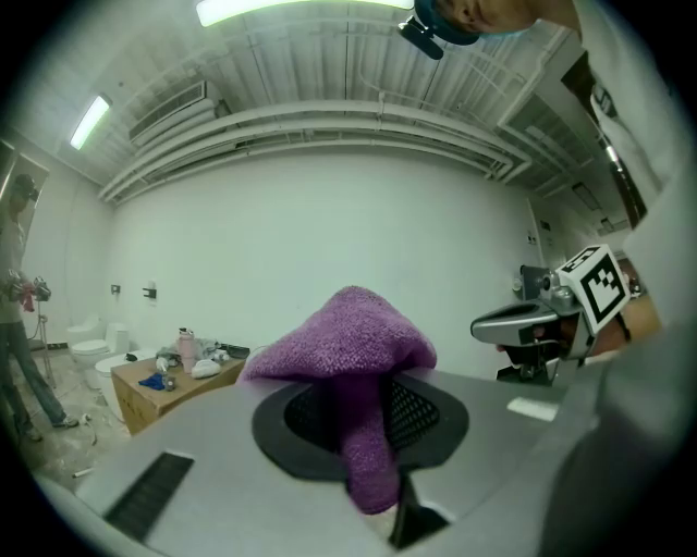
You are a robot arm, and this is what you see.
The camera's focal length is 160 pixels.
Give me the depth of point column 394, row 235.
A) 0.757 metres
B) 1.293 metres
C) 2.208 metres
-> B)
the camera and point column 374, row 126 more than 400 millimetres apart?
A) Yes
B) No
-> A)
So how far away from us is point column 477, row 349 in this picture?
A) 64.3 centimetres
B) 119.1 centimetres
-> B)
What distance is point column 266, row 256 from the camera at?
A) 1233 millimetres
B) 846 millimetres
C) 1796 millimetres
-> A)
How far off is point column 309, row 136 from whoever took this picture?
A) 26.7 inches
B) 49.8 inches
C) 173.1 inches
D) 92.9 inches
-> B)
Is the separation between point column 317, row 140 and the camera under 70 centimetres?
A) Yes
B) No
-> B)
